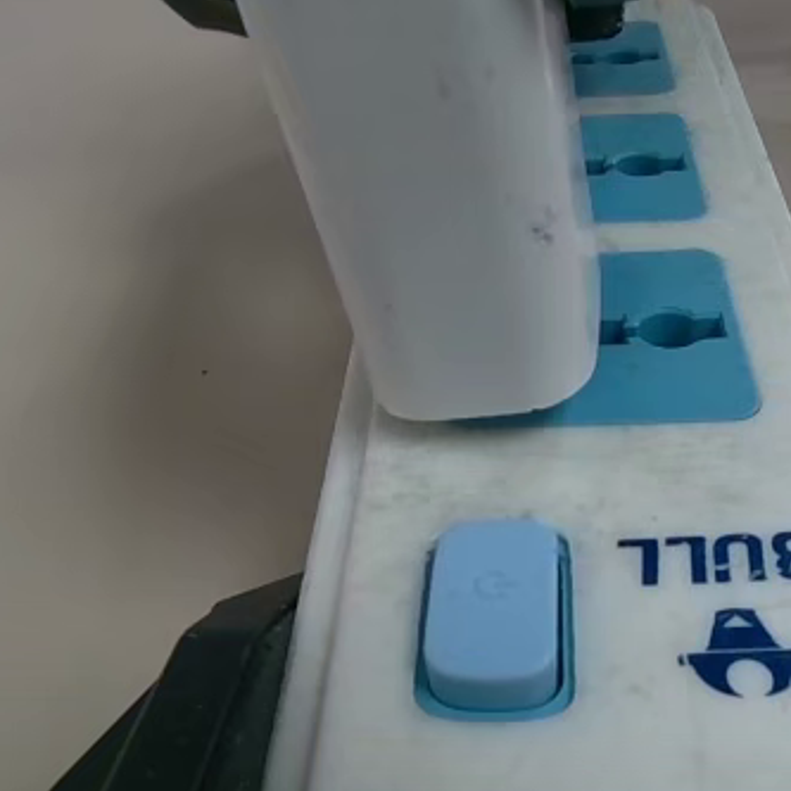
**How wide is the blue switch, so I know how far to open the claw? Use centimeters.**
1.2

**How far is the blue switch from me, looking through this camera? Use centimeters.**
7.6

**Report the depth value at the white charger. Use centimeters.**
7.5

